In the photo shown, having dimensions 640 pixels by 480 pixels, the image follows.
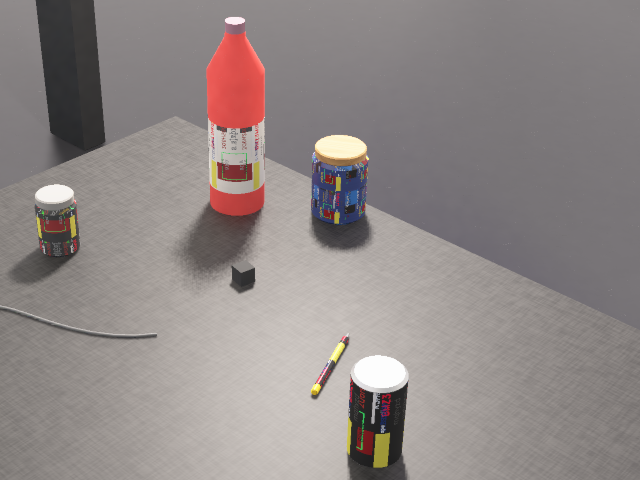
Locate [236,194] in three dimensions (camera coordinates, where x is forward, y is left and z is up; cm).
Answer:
(177.1, 13.2, 7.2)

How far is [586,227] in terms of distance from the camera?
351.7cm

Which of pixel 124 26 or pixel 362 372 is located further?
pixel 124 26

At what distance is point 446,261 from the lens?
1696 mm

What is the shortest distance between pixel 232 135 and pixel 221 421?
0.510m

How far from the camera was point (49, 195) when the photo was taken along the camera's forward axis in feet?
5.377

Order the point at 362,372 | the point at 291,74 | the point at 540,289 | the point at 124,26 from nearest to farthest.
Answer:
the point at 362,372 < the point at 540,289 < the point at 291,74 < the point at 124,26

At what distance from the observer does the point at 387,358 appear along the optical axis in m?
1.296

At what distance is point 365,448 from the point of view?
129.8cm

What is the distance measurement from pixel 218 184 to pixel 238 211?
0.055m

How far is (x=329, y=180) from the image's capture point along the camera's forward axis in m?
1.731

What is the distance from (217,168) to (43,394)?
1.636 feet

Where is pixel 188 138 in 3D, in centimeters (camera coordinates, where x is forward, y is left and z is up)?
(201.3, 23.6, 18.2)

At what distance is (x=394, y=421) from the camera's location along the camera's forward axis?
128.0 centimetres

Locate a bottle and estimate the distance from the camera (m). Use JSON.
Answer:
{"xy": [236, 124], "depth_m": 1.706}

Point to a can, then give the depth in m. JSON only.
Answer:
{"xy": [377, 411], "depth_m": 1.265}

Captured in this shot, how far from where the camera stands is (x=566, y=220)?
354.9cm

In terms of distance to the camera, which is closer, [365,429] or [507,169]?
[365,429]

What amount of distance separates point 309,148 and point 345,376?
2507mm
